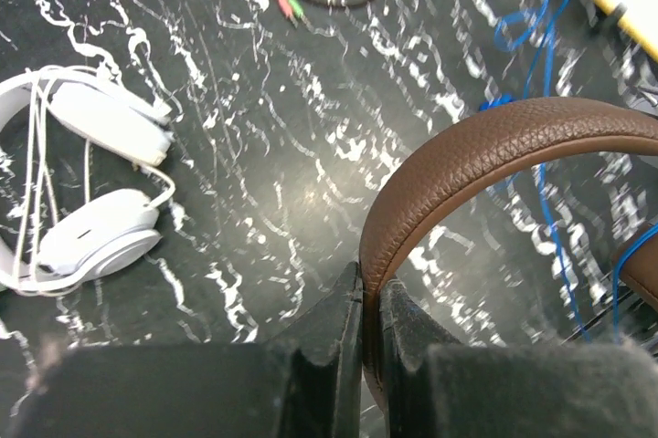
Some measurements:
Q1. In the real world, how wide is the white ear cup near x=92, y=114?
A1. 38 mm

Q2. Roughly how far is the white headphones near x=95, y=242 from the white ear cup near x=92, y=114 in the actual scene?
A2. 102 mm

